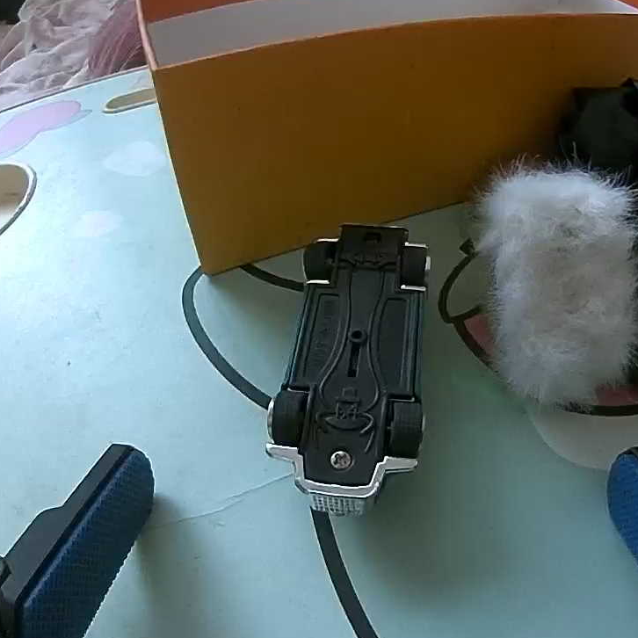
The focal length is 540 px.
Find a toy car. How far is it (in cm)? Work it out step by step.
Pixel: (344, 416)
Edges: (288, 367), (418, 372)
Span in the image = sqrt((418 - 288)**2 + (372 - 367)**2) = 130 px
Actual span ~ 2.8 cm
Depth = focal length * actual span / span in the image = 540 * 2.8 / 130 = 11.6 cm
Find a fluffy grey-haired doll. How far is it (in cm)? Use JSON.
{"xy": [558, 235], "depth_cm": 11.7}
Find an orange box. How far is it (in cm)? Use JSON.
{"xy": [329, 88], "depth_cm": 13.1}
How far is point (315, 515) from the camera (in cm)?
11.7
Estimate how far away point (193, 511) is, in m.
0.12
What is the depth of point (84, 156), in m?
0.21
